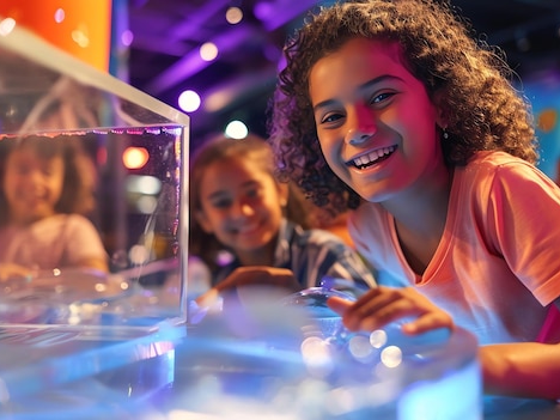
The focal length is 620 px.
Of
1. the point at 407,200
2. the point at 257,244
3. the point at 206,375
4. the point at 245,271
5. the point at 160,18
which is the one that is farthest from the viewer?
the point at 160,18

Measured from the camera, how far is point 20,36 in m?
0.60

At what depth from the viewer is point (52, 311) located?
0.82 meters

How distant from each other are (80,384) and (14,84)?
0.44 m

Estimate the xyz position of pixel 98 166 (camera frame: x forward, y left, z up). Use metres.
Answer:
(1.34, 0.38, 0.09)

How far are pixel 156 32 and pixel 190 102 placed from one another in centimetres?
50

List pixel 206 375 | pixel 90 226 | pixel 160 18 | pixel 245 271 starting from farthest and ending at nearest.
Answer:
pixel 160 18, pixel 90 226, pixel 245 271, pixel 206 375

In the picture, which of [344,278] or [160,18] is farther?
[160,18]

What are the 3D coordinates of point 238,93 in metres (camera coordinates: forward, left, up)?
(4.06, 0.27, 0.76)

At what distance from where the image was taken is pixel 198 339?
23.8 inches

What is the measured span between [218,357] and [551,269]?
34cm

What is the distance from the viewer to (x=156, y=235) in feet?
2.75

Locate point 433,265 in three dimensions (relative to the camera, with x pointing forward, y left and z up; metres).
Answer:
(0.76, -0.19, -0.07)

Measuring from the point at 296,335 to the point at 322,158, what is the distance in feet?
1.63

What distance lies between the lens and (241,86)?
13.4ft

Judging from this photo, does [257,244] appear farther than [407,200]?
Yes

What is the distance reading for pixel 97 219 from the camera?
1335 mm

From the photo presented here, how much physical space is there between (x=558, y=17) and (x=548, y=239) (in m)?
3.38

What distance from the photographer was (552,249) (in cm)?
61

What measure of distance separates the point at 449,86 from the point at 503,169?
0.18 meters

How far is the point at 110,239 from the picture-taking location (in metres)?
1.17

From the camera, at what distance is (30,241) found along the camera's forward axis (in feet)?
4.17
